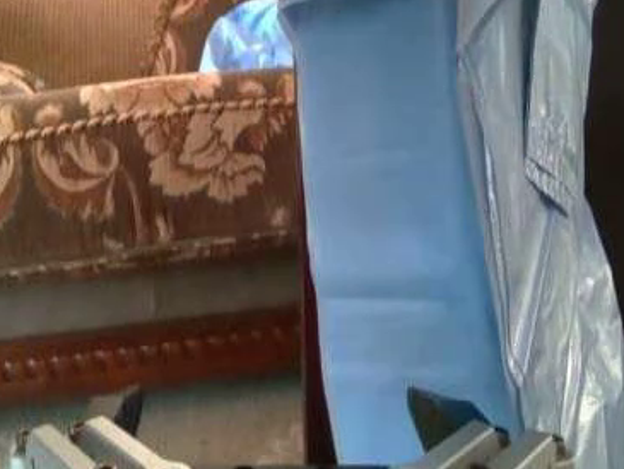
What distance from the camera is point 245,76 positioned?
921 millimetres

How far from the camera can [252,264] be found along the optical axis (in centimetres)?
96.8

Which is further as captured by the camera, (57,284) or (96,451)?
(57,284)

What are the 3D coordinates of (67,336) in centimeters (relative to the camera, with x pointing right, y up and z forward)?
(-42.7, -13.4, 92.7)

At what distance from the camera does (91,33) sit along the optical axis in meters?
1.597

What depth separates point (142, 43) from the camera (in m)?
1.616

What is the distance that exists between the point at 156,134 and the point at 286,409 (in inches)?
17.77

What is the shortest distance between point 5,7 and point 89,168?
3.362 feet

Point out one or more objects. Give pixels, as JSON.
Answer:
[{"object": "bag", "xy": [390, 177]}]

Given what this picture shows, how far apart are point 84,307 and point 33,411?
19.4 cm

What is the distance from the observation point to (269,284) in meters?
0.992

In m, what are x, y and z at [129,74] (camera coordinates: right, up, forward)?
(-0.547, 0.358, 1.598)

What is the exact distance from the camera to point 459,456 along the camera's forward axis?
0.154 metres

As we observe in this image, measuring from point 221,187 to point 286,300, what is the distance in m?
0.223

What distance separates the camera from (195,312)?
3.209 feet

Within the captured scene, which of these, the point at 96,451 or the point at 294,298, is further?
the point at 294,298

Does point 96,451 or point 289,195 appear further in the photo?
point 289,195

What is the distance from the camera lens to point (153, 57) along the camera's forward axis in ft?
4.725
